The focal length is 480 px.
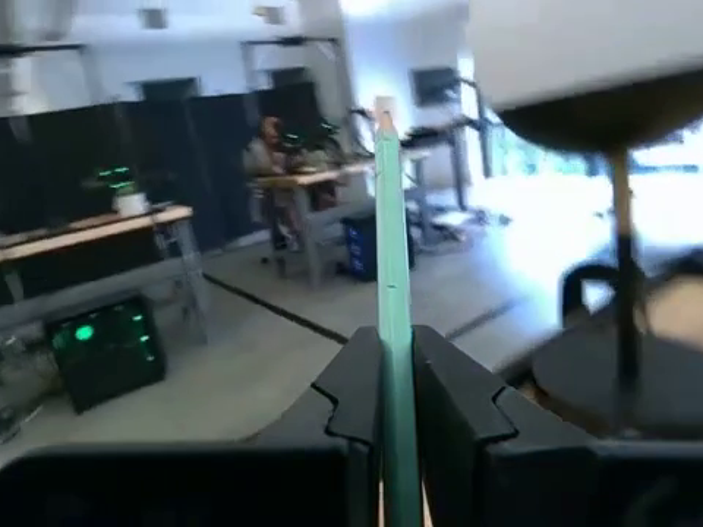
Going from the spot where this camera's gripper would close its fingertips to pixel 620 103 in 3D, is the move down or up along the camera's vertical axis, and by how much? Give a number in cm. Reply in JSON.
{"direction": "up", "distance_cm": 11.4}

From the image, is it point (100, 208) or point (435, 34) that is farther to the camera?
point (435, 34)

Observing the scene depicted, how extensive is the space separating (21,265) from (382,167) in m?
2.88

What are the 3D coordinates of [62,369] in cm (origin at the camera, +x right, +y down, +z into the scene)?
(-141.0, 51.8, 229.6)

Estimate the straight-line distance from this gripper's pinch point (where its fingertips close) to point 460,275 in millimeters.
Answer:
3241

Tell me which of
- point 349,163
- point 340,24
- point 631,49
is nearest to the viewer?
point 631,49

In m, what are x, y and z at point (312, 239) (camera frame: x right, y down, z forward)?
(-0.283, -0.176, 3.471)

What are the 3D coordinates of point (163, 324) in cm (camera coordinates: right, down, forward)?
(-124.6, 40.3, 313.8)

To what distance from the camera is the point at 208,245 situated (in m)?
4.28

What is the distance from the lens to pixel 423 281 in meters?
3.26

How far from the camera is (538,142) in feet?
1.09

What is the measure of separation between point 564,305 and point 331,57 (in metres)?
3.93

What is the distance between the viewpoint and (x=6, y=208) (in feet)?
8.96

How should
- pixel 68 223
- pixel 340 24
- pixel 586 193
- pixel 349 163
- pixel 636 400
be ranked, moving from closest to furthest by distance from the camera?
pixel 636 400, pixel 68 223, pixel 349 163, pixel 340 24, pixel 586 193

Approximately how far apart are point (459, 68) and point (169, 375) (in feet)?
11.12

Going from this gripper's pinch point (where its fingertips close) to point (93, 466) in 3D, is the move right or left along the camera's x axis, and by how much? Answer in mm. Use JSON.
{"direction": "left", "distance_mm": 30}

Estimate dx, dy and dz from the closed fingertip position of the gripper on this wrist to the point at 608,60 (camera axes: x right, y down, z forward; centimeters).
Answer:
(13.2, -13.3, 15.2)

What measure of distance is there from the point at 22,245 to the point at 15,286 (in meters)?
0.27

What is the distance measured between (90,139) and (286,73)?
164.0 centimetres

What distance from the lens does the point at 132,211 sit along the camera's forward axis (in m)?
2.63

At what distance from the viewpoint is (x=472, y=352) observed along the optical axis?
2.23m

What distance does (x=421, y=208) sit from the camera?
12.992ft

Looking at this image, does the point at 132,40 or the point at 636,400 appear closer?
the point at 636,400

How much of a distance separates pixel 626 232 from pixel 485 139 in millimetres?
4569

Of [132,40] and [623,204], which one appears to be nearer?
[623,204]

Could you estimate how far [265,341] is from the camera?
110.34 inches

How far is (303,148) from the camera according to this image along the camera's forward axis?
356.9 cm
